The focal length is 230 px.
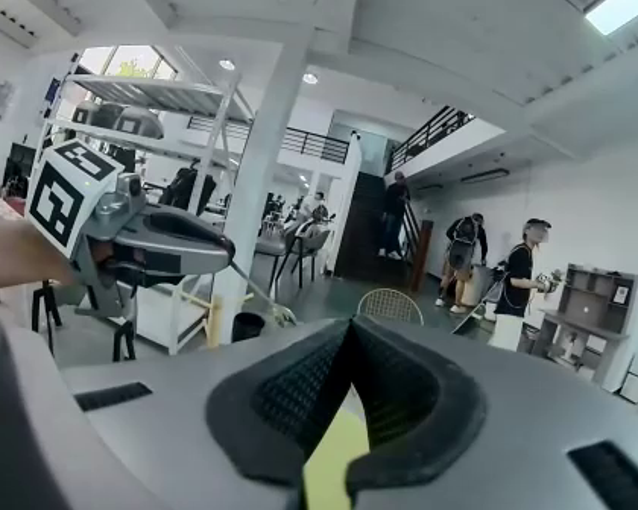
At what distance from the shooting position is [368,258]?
397.9 cm

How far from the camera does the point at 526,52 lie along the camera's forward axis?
877 millimetres

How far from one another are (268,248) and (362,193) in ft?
7.242

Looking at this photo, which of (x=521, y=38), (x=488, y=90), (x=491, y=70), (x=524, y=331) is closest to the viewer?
(x=521, y=38)

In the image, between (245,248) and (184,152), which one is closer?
(184,152)

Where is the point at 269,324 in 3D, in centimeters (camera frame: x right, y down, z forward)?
(-43.7, 61.2, 206.9)

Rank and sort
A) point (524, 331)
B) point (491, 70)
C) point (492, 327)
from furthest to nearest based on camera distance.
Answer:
point (492, 327) → point (524, 331) → point (491, 70)

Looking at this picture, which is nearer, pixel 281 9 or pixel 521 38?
pixel 521 38

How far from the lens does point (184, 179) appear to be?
1233mm

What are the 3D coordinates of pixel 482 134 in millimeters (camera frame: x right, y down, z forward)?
(2065, -1475, 2173)

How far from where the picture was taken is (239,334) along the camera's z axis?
187.6 centimetres

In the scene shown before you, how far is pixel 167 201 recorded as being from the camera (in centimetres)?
124.8

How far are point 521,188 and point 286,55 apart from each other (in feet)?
11.920

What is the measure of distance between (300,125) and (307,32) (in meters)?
2.982

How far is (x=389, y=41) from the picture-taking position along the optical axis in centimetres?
141.1

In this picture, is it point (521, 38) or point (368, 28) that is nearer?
point (521, 38)

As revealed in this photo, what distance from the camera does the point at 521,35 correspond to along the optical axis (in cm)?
76.3

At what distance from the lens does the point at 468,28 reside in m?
0.939

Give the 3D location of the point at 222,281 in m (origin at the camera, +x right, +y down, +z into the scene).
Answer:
(-0.790, 0.232, 1.899)

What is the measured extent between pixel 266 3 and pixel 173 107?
123.6 centimetres

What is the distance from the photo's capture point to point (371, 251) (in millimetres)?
3963

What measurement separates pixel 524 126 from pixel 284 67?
2595 millimetres

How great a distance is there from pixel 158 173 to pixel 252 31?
3.957 m
